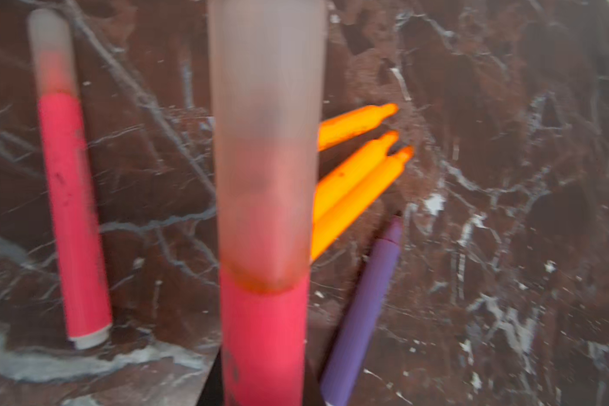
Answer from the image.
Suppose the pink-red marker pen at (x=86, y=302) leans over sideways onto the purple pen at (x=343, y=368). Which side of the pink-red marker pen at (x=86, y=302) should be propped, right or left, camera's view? right
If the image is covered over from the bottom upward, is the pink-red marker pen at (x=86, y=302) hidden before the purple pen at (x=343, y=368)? no
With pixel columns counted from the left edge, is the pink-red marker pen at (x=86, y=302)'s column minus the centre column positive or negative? negative
